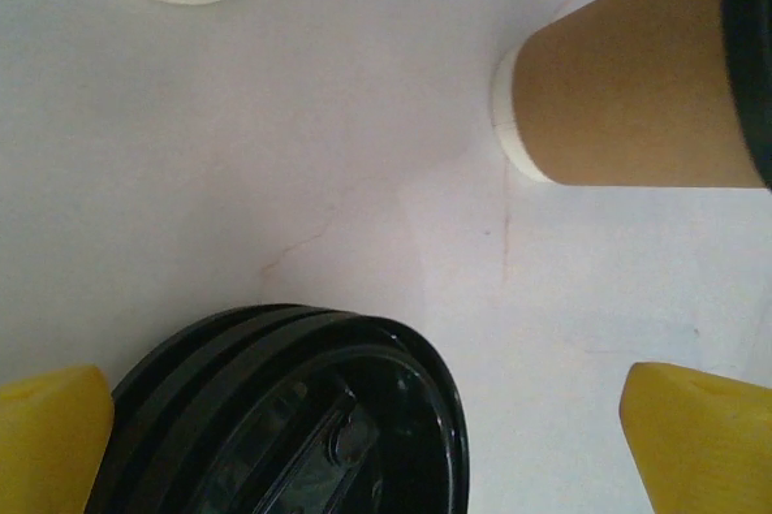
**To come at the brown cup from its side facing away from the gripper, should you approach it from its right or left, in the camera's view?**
right

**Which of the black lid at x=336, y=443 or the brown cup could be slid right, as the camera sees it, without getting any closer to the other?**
the brown cup

